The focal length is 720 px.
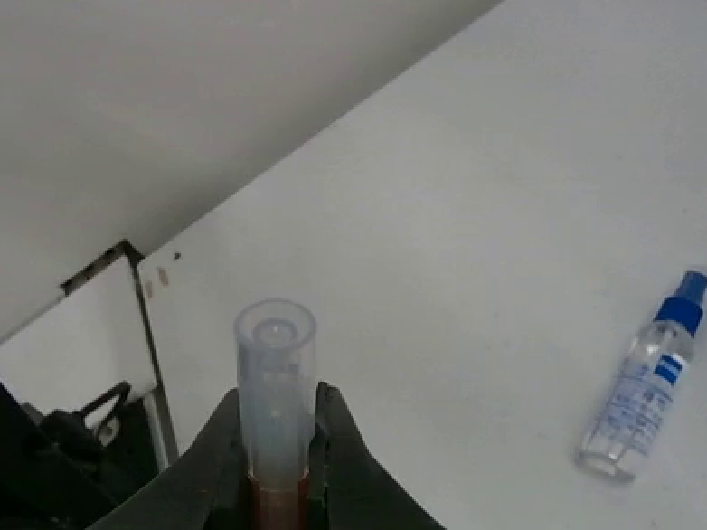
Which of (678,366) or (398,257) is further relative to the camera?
(398,257)

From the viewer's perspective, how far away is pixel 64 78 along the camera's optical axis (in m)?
0.627

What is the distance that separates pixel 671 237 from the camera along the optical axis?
45.8 centimetres

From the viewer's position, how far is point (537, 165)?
546 mm

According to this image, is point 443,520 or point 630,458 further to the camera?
point 630,458

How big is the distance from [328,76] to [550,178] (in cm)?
27.5

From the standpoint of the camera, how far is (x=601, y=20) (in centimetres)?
60.7

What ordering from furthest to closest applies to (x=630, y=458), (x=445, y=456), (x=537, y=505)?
(x=445, y=456) > (x=537, y=505) > (x=630, y=458)

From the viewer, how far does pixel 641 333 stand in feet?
1.320

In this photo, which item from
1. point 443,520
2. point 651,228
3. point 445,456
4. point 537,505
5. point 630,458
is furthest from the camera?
point 651,228

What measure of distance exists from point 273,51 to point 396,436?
1.293ft

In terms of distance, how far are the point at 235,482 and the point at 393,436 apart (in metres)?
0.375

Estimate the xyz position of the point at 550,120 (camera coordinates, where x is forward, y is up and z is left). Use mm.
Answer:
(567, 111, -151)

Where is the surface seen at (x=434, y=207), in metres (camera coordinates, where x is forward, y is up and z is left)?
(0.570, 0.045, -0.063)

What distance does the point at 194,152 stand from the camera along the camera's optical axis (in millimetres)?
711

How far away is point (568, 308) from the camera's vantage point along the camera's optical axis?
46.0 cm

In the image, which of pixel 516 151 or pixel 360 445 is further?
pixel 516 151

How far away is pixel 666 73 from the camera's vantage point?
541 mm

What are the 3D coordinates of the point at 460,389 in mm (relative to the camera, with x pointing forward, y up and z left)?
(462, -81, -68)

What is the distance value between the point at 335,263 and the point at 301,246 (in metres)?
0.046

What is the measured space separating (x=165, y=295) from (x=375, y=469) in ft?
1.967

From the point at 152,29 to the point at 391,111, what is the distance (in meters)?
0.224

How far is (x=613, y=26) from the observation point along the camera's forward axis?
59.7cm
